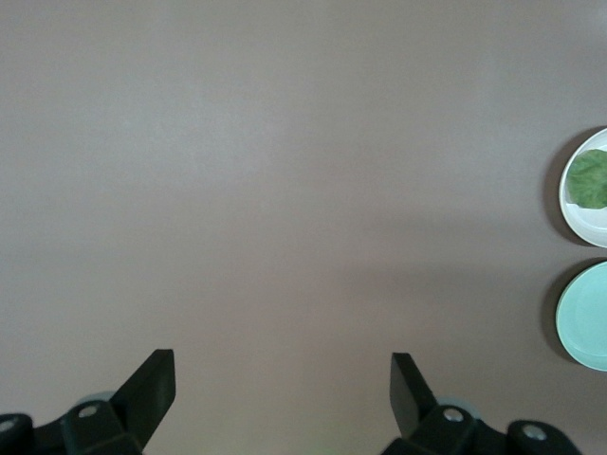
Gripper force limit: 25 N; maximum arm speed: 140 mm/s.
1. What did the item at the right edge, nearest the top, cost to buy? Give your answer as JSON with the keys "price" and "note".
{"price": null, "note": "The photo can't show what it cost."}
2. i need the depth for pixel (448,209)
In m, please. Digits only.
0.612
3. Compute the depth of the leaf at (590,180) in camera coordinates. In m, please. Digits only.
0.588
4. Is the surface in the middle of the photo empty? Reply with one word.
Yes
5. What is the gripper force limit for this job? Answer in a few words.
25 N
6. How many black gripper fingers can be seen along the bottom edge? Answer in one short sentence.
There are two black gripper fingers.
